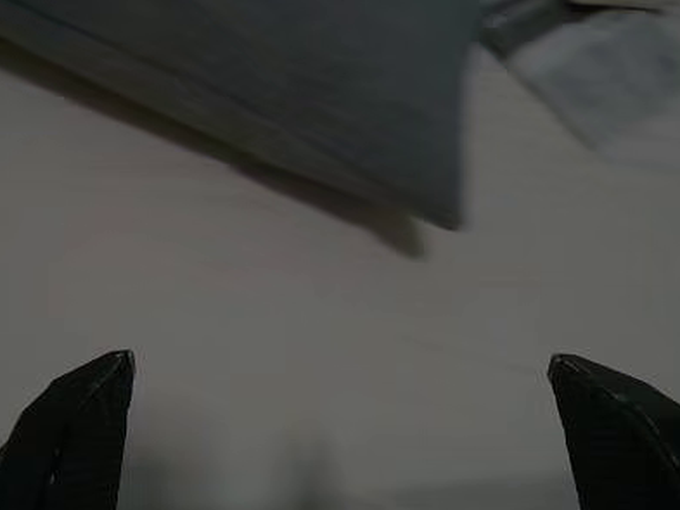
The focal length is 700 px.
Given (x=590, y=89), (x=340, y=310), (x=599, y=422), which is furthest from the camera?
(x=590, y=89)

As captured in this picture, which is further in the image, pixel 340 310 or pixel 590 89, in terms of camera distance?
pixel 590 89

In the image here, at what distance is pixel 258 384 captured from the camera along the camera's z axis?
0.971 ft

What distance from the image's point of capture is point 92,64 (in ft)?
0.972

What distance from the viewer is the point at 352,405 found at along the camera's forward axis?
0.309m

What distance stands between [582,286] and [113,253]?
0.805 feet

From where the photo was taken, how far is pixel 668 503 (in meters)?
0.081

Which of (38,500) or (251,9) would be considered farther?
(251,9)

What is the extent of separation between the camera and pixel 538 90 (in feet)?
1.488

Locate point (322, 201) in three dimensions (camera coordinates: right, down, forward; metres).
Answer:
(-0.009, -0.026, 0.346)

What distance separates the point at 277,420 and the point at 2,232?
0.145 metres

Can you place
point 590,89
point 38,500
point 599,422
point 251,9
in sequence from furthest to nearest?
point 590,89 → point 251,9 → point 599,422 → point 38,500

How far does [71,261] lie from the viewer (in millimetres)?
294

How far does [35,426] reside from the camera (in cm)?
8.3

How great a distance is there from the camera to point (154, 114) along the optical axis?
342mm

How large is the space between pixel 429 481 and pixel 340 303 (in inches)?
3.58

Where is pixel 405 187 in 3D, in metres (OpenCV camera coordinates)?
(0.027, -0.028, 0.299)

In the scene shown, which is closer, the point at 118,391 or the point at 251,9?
the point at 118,391

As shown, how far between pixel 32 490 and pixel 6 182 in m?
0.266

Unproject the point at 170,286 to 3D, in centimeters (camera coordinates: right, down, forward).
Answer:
(-7.5, 1.4, 30.2)

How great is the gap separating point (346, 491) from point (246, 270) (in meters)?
0.108

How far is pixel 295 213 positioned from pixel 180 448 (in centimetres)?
12.5

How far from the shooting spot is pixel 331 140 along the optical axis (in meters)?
0.291
